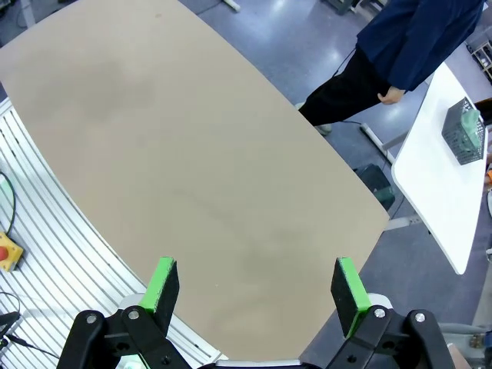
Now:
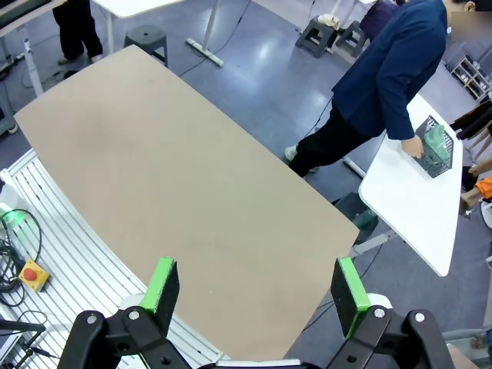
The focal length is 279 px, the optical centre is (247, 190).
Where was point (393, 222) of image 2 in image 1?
[422, 210]
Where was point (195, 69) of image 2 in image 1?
[208, 12]
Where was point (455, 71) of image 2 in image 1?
[476, 54]
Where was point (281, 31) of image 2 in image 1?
out of view
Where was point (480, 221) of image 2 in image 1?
[485, 210]
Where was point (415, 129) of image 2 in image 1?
[447, 107]
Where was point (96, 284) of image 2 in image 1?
[78, 263]
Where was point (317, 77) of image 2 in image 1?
[338, 34]
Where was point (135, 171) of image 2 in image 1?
[130, 125]
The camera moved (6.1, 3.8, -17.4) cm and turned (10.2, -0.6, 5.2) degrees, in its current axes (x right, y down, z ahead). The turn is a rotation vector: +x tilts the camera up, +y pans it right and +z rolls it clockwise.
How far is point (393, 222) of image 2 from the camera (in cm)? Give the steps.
Match in image 1: (422, 210)
Lens distortion: too large to triangulate
Depth by eye ≈ 100.8 cm
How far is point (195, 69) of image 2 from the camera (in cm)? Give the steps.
Match in image 1: (208, 12)
Lens distortion: too large to triangulate
Depth by eye ≈ 234.7 cm
